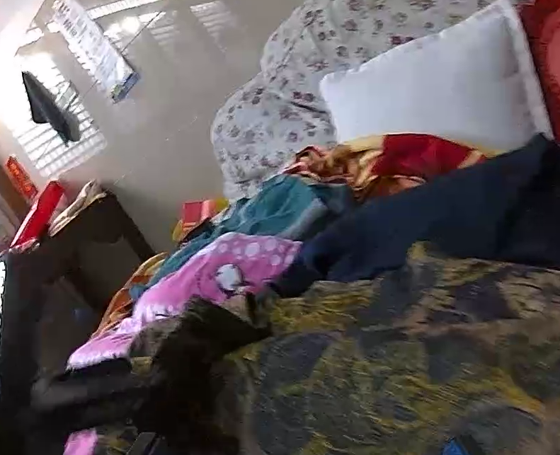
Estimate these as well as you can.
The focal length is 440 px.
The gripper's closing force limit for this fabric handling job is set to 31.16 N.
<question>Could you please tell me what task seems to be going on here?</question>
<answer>It looks like a pile of clothes and fabrics is being sorted or folded.</answer>
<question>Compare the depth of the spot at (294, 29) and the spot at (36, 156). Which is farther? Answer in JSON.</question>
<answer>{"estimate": "spot at (36, 156)"}</answer>
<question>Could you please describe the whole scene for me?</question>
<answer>The view is tilted and shows a pile of fabrics in dark blue, pink, teal, red and a dark yellow-patterned print. Behind them are a white pillow and a pale floral cloth, while a dark piece of furniture with red items on top stands to the left. Bright light falls in stripes on the pale wall, where a dark cloth and a paper-like item hang.</answer>
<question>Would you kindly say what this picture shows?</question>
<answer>The picture shows a heap of colorful fabrics lying in front of a white pillow and a floral-patterned cloth in a tiled-looking room.</answer>
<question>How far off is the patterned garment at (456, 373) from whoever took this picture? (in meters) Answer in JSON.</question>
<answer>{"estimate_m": 0.189}</answer>
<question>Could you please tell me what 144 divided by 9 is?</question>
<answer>It is 16.</answer>
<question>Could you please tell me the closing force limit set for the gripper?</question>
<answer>The gripper's closing force limit is 31.16 N.</answer>
